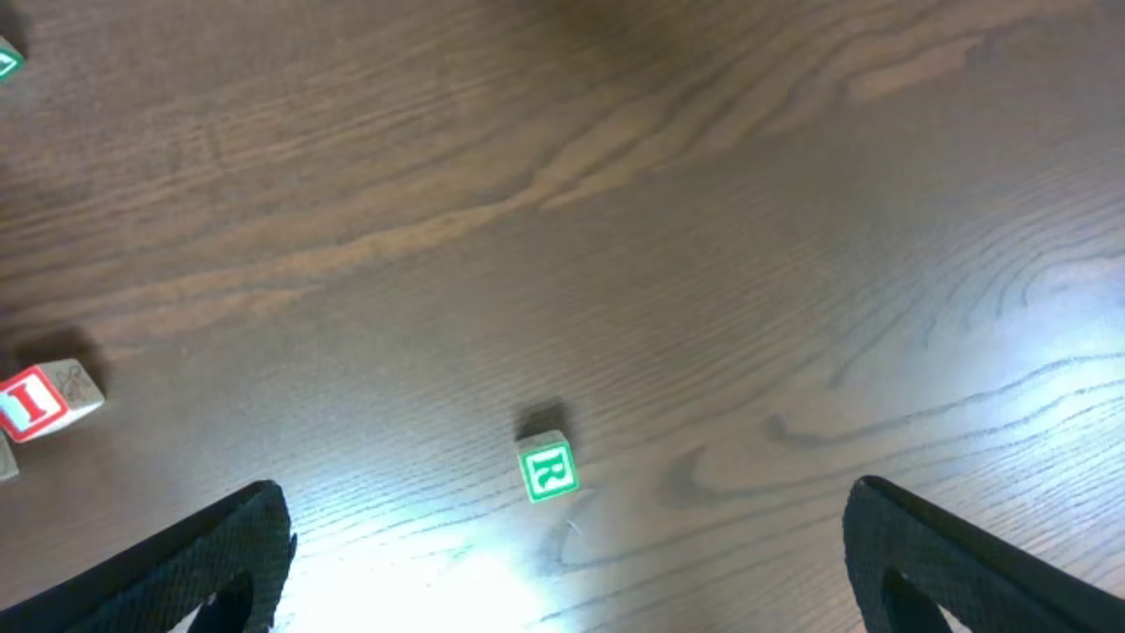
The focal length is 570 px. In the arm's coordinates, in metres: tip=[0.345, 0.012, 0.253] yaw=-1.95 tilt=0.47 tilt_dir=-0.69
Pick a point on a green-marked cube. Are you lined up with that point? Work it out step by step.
Green-marked cube: pixel (549, 466)
Going straight down, the gripper lands at: (494, 376)
Error right in the picture: about 0.031 m
Error up in the picture: about -0.051 m
Picture right, in the arm's axes = (cos(yaw), sin(yaw)) = (cos(-1.95), sin(-1.95)) = (-0.370, -0.929)
Picture up, in the arm's axes = (-sin(yaw), cos(yaw)) = (0.929, -0.370)
Move = error right * picture right + error up * picture up = 0.031 * (-0.370, -0.929) + (-0.051) * (0.929, -0.370) = (-0.059, -0.010) m
New position = tip + move = (0.345, 0.012) + (-0.059, -0.010) = (0.286, 0.002) m
Distance to move = sqrt((-0.059)^2 + (-0.010)^2) = 0.060 m
Lined up (within 0.02 m)? 0.060 >= 0.02, so no
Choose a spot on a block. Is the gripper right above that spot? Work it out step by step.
Block: pixel (48, 394)
Going straight down, the gripper lands at: (494, 376)
Error right in the picture: about -0.229 m
Error up in the picture: about -0.005 m
Picture right, in the arm's axes = (cos(yaw), sin(yaw)) = (cos(-1.95), sin(-1.95)) = (-0.370, -0.929)
Picture up, in the arm's axes = (-sin(yaw), cos(yaw)) = (0.929, -0.370)
Move = error right * picture right + error up * picture up = -0.229 * (-0.370, -0.929) + (-0.005) * (0.929, -0.370) = (0.080, 0.215) m
New position = tip + move = (0.345, 0.012) + (0.080, 0.215) = (0.425, 0.227) m
Distance to move = sqrt(0.080^2 + 0.215^2) = 0.229 m
Lined up (within 0.02 m)? 0.229 >= 0.02, so no
